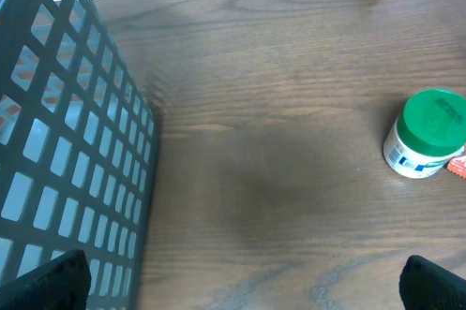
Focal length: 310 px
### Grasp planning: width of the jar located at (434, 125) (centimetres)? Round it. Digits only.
7

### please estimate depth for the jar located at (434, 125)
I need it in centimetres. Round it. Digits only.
29

